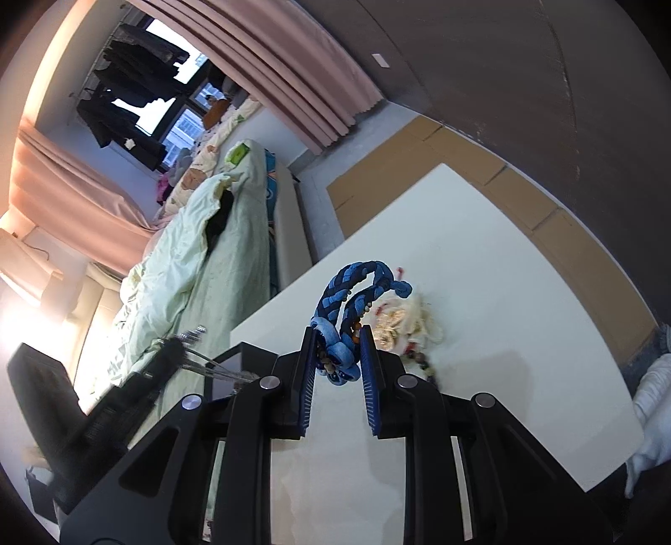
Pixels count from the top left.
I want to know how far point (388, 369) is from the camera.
9.1 cm
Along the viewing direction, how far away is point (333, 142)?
167.3 cm
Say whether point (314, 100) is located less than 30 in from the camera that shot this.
no
